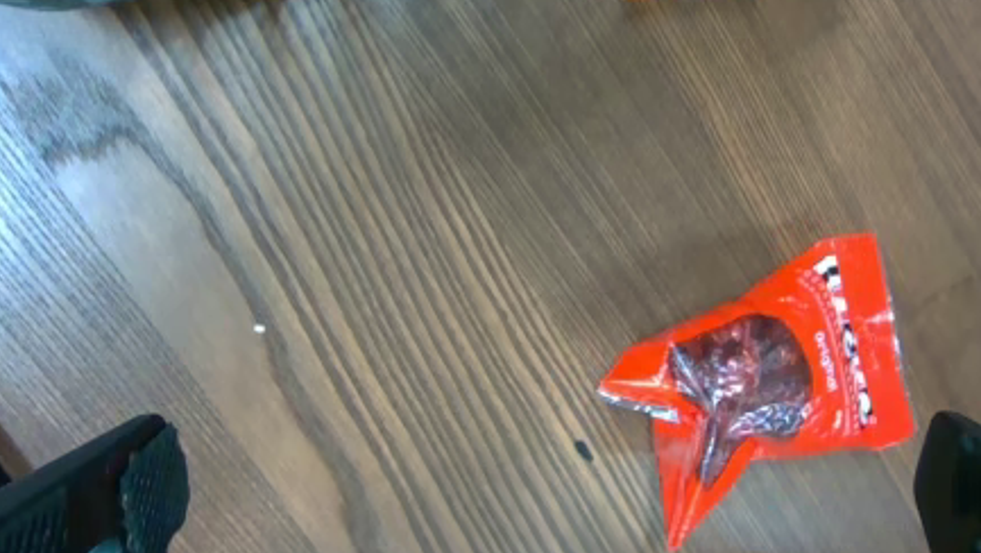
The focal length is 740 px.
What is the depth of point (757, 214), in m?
0.386
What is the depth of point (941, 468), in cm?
9.0
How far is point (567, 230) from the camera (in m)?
0.364
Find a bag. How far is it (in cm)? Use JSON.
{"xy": [769, 381], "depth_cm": 34.0}
